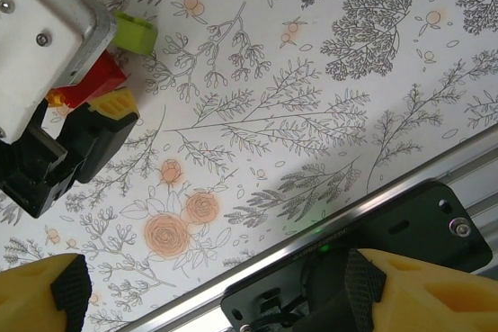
The lateral shift required before the jaws line up with the metal rail is 1.9 centimeters to the left.
In the wrist camera frame, the gripper points at the metal rail by going down.
The approach-axis offset between the TCP and the metal rail is 13.8 centimeters.
